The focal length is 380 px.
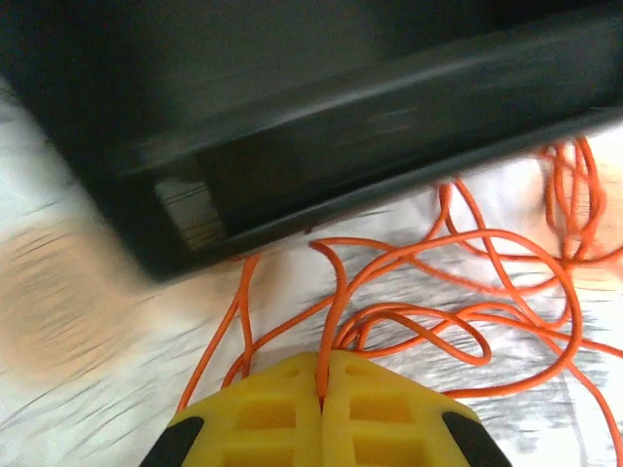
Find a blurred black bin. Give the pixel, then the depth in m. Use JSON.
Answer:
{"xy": [321, 117], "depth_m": 0.062}

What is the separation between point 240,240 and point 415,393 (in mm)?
43

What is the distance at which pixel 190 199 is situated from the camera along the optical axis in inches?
2.39

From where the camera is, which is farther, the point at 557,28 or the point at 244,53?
the point at 244,53

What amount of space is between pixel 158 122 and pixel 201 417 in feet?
0.246

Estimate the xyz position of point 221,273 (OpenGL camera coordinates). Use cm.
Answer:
(-2.4, -1.0, -9.8)

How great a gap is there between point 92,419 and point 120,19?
4.11 inches

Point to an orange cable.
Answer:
(458, 316)

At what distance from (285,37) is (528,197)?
8.5cm

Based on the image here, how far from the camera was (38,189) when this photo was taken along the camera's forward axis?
0.316 feet

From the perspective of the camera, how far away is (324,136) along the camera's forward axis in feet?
0.211

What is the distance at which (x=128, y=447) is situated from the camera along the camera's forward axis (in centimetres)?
9.0

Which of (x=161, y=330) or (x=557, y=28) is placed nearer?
(x=557, y=28)

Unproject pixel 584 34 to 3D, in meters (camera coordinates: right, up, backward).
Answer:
(0.050, 0.037, -0.069)

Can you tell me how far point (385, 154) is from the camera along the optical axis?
0.070 metres

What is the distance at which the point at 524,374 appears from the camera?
0.103 metres

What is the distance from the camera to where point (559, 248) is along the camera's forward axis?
11.0cm

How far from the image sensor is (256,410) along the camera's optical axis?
72mm

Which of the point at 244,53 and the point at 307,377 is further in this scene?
the point at 244,53
